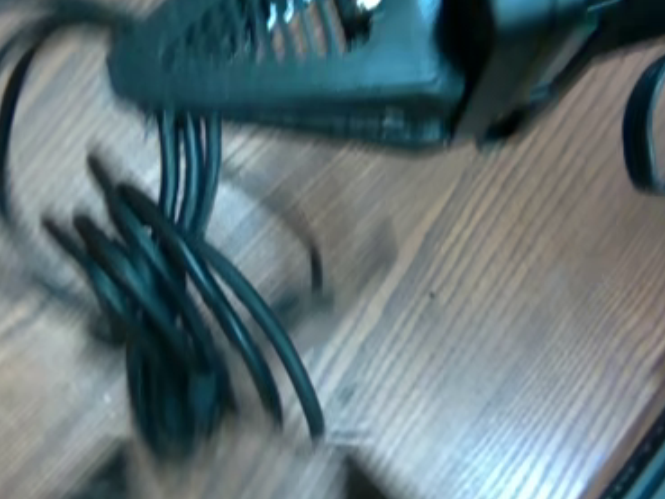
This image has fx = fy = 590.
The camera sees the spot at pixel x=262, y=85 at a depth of 12.6 cm.
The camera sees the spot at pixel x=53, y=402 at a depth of 34.9 cm.
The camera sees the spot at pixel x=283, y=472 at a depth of 37.1 cm.
